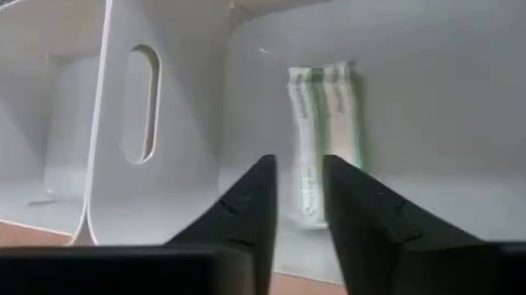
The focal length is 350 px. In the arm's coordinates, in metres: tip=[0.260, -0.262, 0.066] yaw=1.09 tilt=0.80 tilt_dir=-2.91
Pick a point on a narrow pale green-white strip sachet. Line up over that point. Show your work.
Narrow pale green-white strip sachet: at (324, 133)
Going straight down, the gripper lands at: (375, 173)
Offset right in the image: about -0.024 m
Offset up in the image: about 0.020 m
Image right, in the arm's axes = (cos(yaw), sin(yaw)) = (cos(1.09), sin(1.09)) = (0.462, 0.887)
Image up, in the arm's axes = (-sin(yaw), cos(yaw)) = (-0.887, 0.462)
Move = offset right * image right + offset up * image up = -0.024 * (0.462, 0.887) + 0.020 * (-0.887, 0.462) = (-0.029, -0.012) m
Goal = tip + move = (0.260, -0.262) + (-0.029, -0.012) = (0.231, -0.274) m
Distance to move = sqrt((-0.029)^2 + (-0.012)^2) = 0.031 m
Lined up before the move (within 0.02 m)? 0.031 >= 0.02, so no
